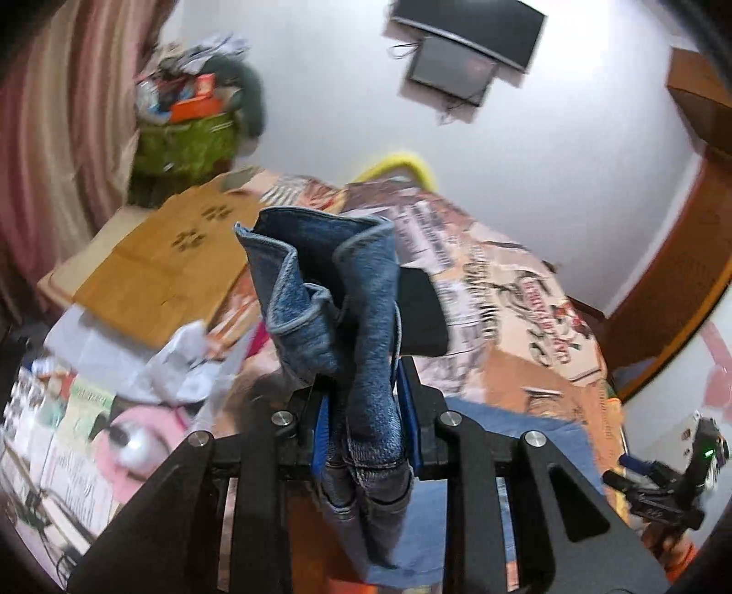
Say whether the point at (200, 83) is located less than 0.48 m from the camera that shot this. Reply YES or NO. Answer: NO.
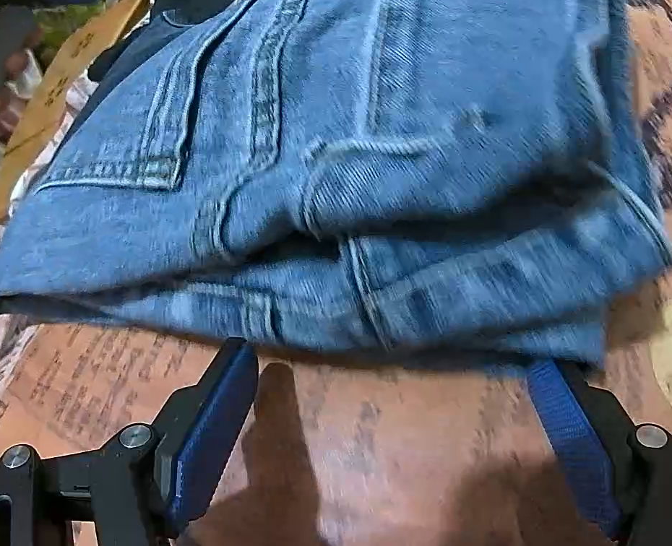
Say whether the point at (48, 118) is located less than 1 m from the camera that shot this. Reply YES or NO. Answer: YES.
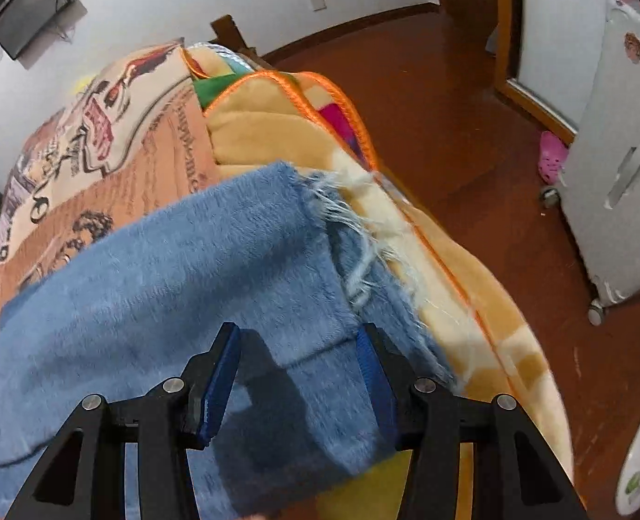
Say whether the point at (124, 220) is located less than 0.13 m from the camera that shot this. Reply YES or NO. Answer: NO.
